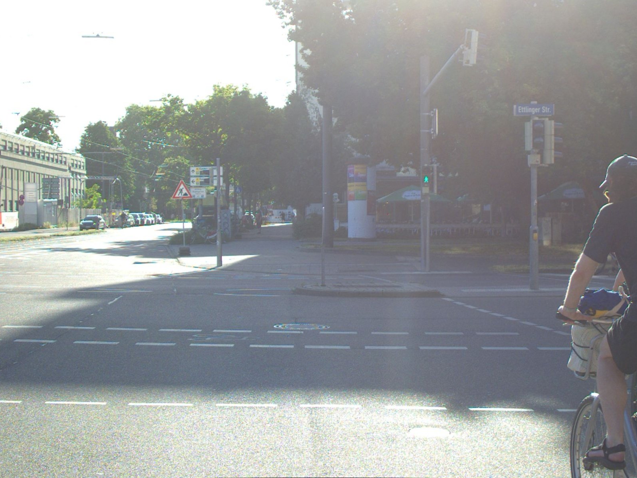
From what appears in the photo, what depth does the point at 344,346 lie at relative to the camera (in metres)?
16.4

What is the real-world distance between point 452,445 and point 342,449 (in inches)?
31.8

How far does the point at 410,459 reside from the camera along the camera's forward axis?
8.90 metres

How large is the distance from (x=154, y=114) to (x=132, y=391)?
6755cm

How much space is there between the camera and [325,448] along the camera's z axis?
9160 mm

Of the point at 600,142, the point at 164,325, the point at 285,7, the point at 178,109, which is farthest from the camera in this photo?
the point at 178,109

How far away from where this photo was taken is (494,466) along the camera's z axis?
28.8ft

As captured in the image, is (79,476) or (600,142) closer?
(79,476)

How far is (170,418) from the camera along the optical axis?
10568 millimetres

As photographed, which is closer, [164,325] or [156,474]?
[156,474]

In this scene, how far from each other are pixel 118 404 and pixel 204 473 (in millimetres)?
3165

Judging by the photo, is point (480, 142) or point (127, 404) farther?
point (480, 142)

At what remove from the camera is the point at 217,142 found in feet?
255

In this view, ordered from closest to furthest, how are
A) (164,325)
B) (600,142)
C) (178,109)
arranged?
(164,325)
(600,142)
(178,109)

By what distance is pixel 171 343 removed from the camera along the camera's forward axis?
1641 centimetres

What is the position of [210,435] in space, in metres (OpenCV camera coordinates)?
(-0.78, 1.40, 9.75)

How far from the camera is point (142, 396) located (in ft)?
38.7

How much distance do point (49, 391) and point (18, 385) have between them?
49cm

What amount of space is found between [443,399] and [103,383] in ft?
10.3

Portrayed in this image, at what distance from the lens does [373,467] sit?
8.64 m

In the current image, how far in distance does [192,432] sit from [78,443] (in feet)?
2.99

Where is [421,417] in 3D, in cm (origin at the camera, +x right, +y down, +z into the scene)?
(81, 140, 1080)

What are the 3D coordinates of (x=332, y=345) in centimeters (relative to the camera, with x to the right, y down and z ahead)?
(17, 128, 1658)
